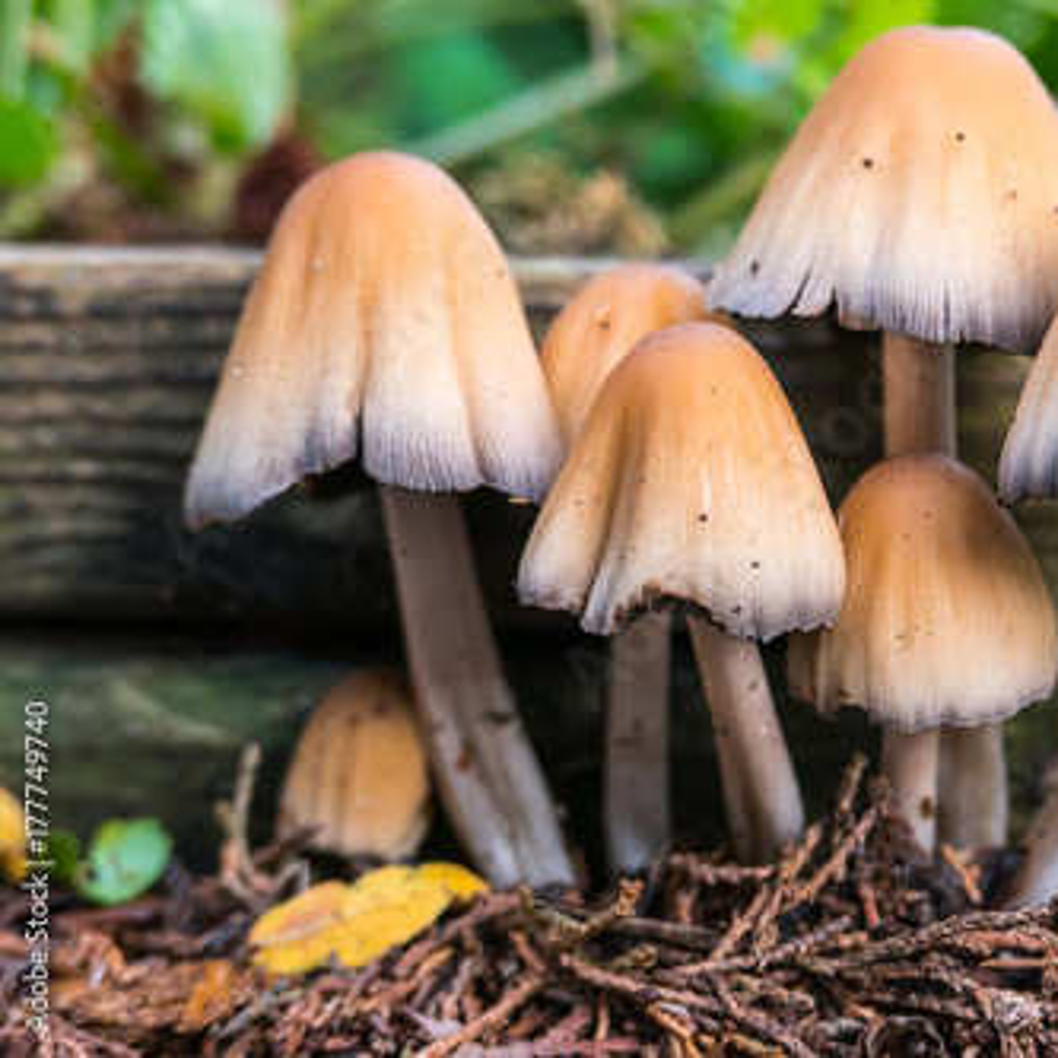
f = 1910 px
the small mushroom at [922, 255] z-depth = 192 millimeters.
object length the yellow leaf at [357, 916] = 27 millimeters.
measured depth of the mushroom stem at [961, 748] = 222 millimeters.
